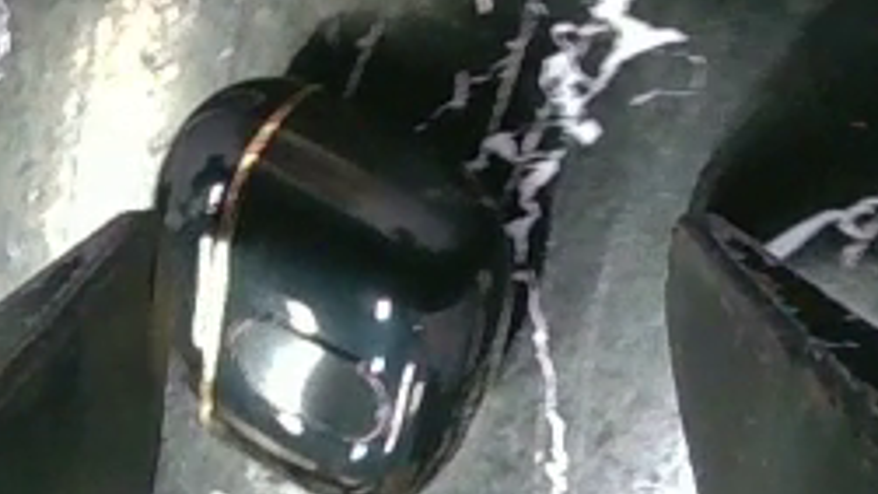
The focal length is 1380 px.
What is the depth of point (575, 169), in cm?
15.5
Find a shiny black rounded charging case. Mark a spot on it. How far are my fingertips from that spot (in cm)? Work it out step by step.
Where the fingertips would meet: pixel (410, 239), depth ≈ 14.9 cm
Shiny black rounded charging case: pixel (330, 271), depth ≈ 14.5 cm
Ahead = object depth - fingertip depth = 14.5 - 14.9 = -0.4 cm
Right of the fingertips ≈ -0.8 cm
Down from the fingertips ≈ 0.3 cm
Distance = sqrt(ahead^2 + right^2 + down^2) = sqrt((-0.4)^2 + (-0.8)^2 + 0.3^2) = 0.9 cm
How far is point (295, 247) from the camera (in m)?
0.146
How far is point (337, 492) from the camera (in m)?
0.159
